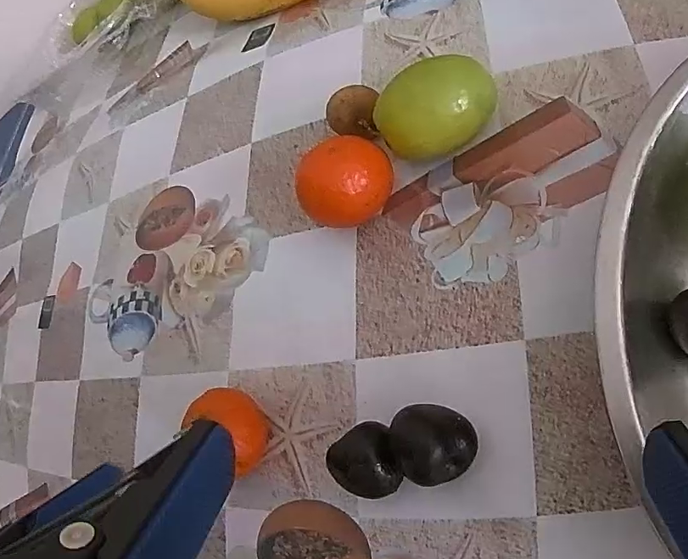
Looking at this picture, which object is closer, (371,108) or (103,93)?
(371,108)

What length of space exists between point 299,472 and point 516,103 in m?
0.18

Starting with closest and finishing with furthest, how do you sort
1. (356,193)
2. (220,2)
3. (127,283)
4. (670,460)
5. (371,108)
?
(670,460) → (356,193) → (371,108) → (127,283) → (220,2)

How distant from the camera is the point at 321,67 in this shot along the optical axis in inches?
10.53

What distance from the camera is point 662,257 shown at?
5.60 inches

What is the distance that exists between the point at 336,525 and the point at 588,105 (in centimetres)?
19.3

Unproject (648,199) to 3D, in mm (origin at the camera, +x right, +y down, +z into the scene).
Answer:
(92, -25, 139)

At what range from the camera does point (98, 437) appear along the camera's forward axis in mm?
267

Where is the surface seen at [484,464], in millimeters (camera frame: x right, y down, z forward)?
(46, 63, 163)

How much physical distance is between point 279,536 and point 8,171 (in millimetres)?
531

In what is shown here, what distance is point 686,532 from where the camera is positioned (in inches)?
2.89

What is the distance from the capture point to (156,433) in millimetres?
244

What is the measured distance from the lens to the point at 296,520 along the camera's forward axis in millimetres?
191

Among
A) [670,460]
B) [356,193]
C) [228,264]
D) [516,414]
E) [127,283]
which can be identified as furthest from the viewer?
[127,283]

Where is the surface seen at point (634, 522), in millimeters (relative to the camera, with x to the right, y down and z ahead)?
(88, 77, 132)

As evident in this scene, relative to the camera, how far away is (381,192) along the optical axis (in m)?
0.20

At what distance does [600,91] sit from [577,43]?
3.1cm

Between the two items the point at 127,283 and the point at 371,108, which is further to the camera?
the point at 127,283

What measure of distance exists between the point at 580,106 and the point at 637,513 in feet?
0.51

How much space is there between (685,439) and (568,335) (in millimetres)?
81

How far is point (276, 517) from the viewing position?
195mm

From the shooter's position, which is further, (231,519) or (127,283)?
(127,283)

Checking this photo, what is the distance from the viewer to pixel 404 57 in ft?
0.80
